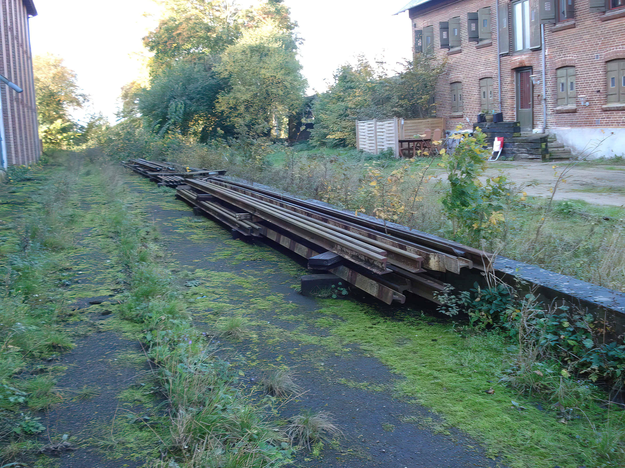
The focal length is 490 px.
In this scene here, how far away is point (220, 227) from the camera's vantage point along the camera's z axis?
32.5 feet

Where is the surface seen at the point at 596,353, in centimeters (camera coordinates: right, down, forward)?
(206, 87, 352)

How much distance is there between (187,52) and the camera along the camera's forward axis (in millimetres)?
38219

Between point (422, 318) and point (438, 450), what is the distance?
2166 mm

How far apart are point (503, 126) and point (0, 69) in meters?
21.5

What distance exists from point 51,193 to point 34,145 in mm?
19331

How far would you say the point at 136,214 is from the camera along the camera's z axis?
1100cm

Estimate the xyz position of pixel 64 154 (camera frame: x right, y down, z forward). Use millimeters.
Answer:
(-18027, -5810, 35219)

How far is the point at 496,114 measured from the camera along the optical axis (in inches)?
829

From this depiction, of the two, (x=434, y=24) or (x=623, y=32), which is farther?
(x=434, y=24)

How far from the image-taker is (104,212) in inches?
450

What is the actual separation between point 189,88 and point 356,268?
2256 centimetres

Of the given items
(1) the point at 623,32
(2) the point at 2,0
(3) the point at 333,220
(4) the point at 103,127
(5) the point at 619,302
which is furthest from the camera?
(4) the point at 103,127

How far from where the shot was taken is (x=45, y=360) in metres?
3.97

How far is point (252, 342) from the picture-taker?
4.50 m

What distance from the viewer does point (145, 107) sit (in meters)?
27.1

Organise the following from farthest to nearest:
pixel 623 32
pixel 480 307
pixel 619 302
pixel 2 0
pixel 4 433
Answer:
pixel 2 0 → pixel 623 32 → pixel 480 307 → pixel 619 302 → pixel 4 433

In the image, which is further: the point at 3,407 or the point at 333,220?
the point at 333,220

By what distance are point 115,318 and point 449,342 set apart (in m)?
3.30

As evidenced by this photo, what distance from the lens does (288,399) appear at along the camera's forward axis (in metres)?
3.50

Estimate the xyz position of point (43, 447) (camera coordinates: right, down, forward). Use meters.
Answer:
(-1.55, 1.24, 2.80)

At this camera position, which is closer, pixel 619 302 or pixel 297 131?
pixel 619 302

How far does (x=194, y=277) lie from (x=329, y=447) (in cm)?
397
